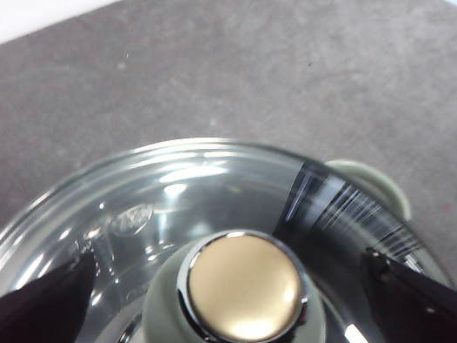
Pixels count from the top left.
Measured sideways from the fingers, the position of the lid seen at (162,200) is 4.1 cm left.
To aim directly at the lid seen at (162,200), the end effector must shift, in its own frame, down.
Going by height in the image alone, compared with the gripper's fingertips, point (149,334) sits lower.
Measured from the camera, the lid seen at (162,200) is 24.2 cm away.
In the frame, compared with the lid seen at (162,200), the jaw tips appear lower.
